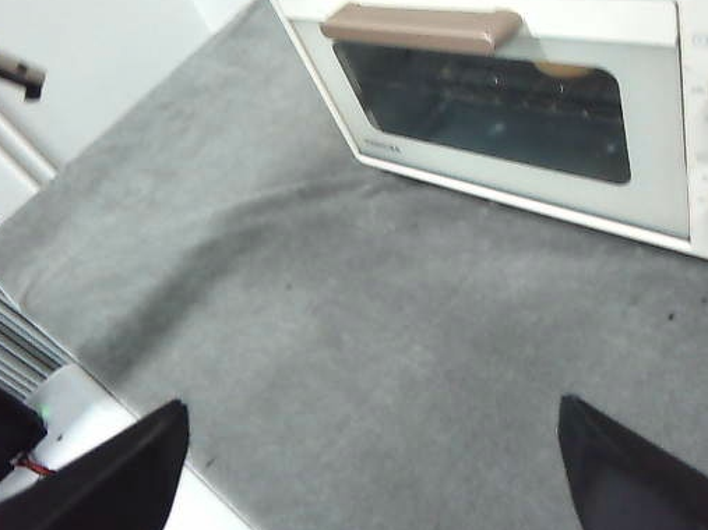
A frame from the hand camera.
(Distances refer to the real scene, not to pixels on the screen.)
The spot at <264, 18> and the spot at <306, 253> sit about 51 cm from each other.
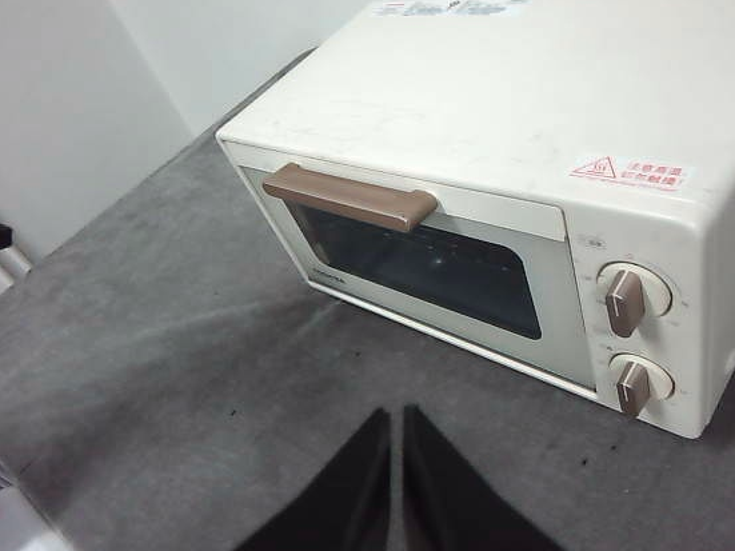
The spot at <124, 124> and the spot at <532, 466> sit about 147 cm from each other.
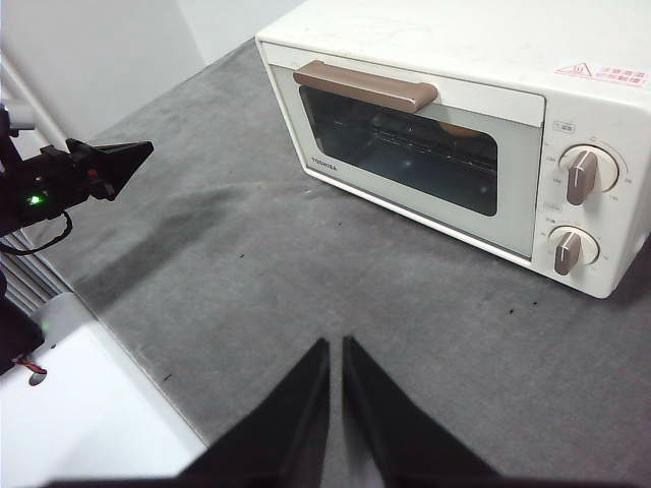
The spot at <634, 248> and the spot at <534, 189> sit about 9 cm from each other.
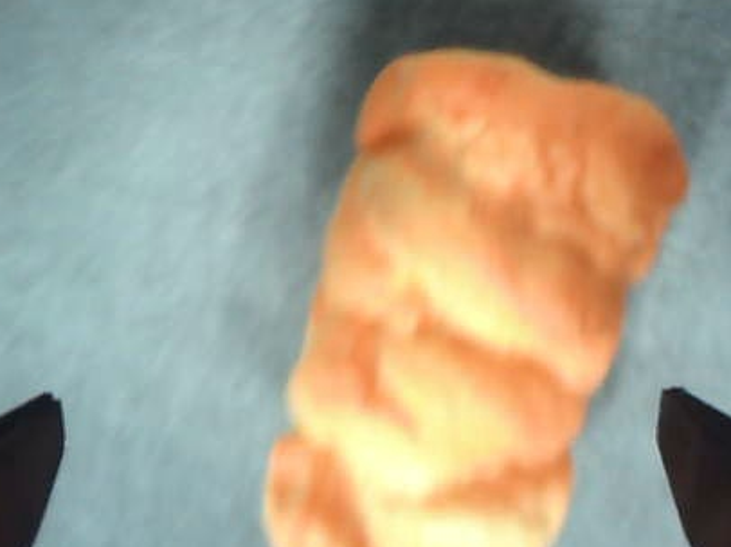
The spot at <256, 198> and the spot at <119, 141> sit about 3 cm from each other.
